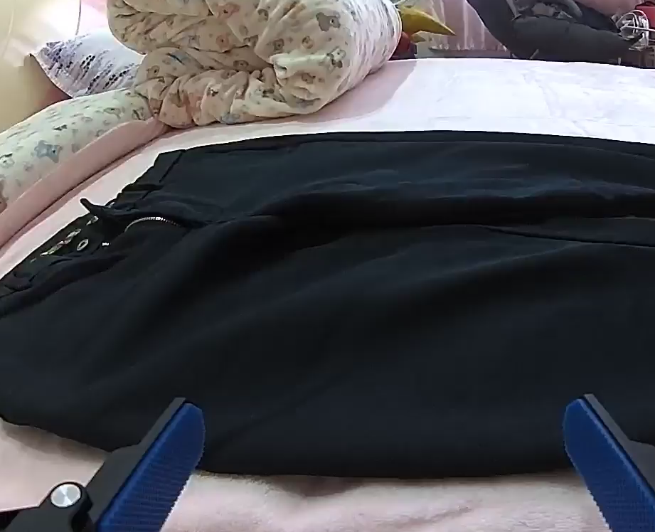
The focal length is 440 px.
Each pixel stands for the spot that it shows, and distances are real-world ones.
Straight-line distance, pixel column 421, row 3 to pixel column 174, row 291: 230.1cm.
The distance from the camera to pixel column 174, row 291 is 25.4cm.
Pixel column 305, row 14 is farther from the camera than pixel column 624, row 311 by 42.4cm.
Along the camera's viewing axis, pixel column 421, row 3 is 198.4cm out.
The photo places pixel column 432, row 522 at a depth of 11.6cm.
Pixel column 284, row 218 lies at roughly 30.1cm from the camera.
The camera is separated from pixel column 410, row 192 by 29.9cm.
